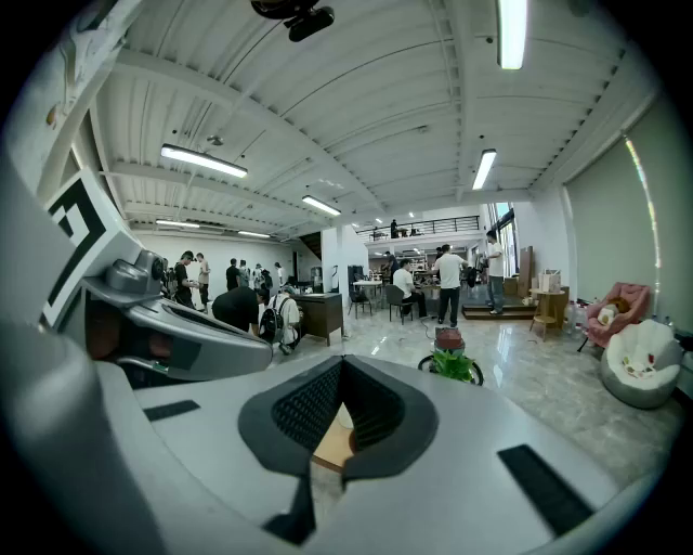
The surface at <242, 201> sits 132in from the camera.
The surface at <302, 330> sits 96in from the camera.
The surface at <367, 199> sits 144in from the camera.
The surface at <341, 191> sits 132in from the camera.
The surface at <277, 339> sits 79in from the camera.
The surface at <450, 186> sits 110in from the camera.
